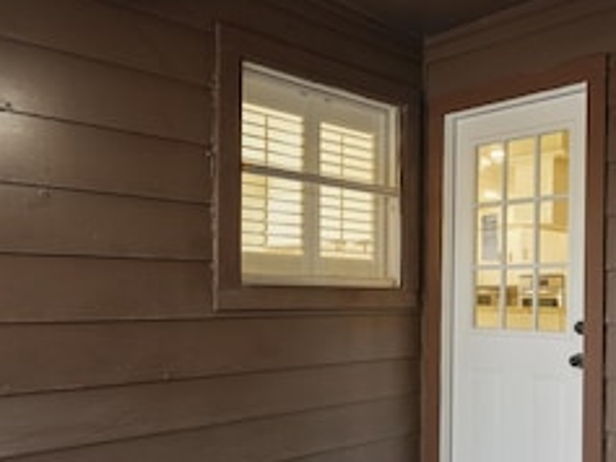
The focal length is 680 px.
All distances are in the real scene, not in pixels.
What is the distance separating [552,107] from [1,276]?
2207mm

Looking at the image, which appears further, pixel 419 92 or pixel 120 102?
pixel 419 92

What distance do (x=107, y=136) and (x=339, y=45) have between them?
1.17 m

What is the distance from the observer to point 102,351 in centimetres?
246

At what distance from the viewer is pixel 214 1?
285 centimetres

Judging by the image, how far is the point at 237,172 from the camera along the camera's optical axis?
281 cm

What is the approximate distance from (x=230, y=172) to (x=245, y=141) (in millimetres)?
215

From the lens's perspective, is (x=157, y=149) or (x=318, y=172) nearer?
(x=157, y=149)

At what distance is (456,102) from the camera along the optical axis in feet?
10.9

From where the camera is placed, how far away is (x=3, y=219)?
91.9 inches

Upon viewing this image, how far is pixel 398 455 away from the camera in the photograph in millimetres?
3251

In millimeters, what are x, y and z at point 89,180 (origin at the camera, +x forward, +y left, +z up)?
(2497, 678, 145)

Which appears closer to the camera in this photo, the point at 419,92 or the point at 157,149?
the point at 157,149

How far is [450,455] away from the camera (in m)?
3.25

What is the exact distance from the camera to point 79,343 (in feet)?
7.94

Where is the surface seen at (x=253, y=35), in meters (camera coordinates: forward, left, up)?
(2.93, 0.17, 0.75)

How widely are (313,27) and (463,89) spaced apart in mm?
753

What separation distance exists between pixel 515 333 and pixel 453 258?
1.68 ft

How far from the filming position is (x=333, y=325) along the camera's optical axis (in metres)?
3.08

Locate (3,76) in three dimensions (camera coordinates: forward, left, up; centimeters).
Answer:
(239, 87, 44)

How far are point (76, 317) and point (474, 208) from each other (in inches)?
71.1
